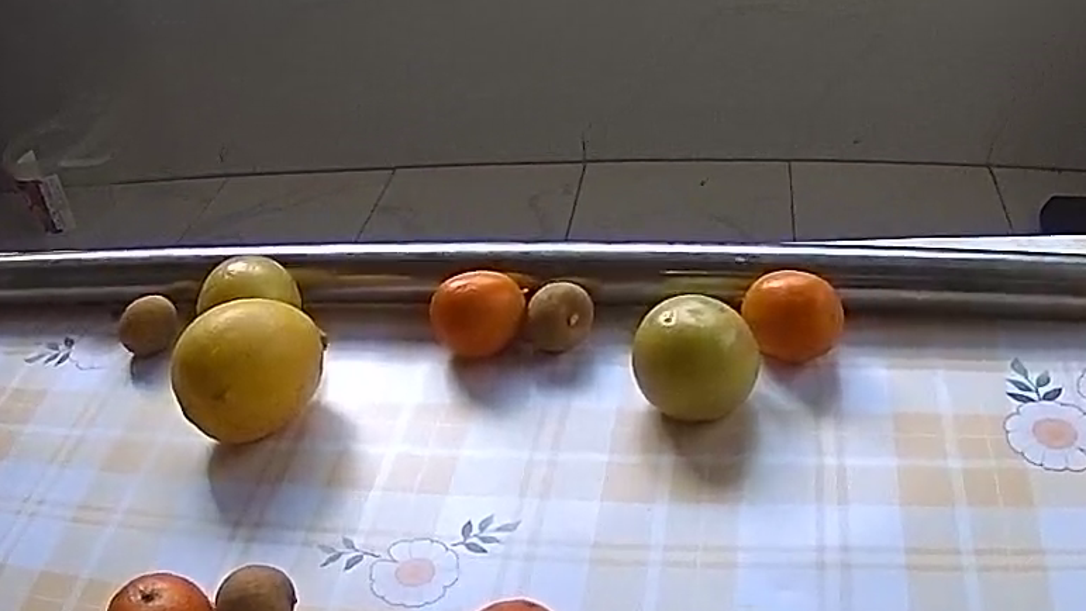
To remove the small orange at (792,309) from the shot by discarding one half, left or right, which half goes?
right
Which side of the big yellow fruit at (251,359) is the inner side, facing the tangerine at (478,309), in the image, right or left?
right
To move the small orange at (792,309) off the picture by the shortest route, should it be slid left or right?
right
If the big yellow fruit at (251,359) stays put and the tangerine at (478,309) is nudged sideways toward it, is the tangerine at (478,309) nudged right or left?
left
